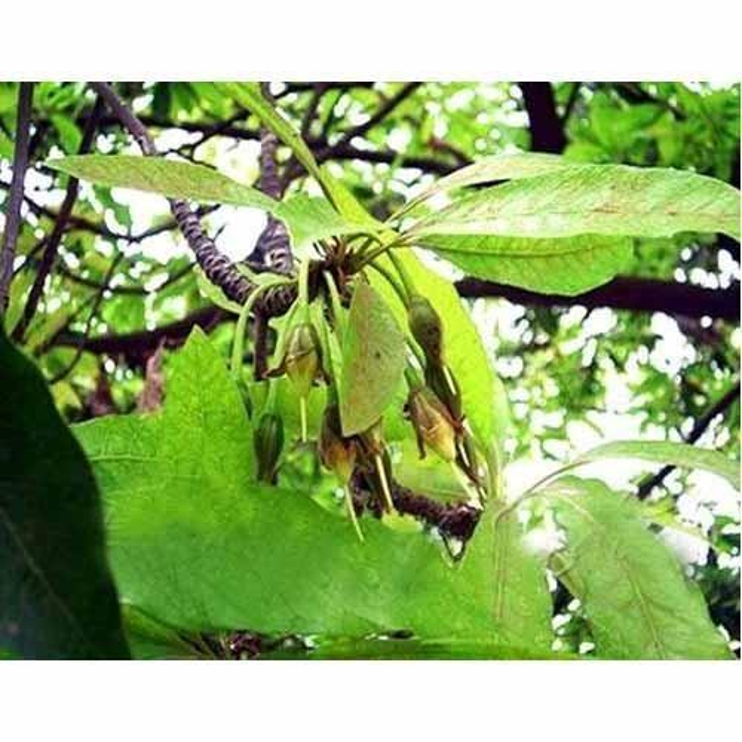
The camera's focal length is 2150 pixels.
depth reading for the large green leaf at (269, 536): 0.511m
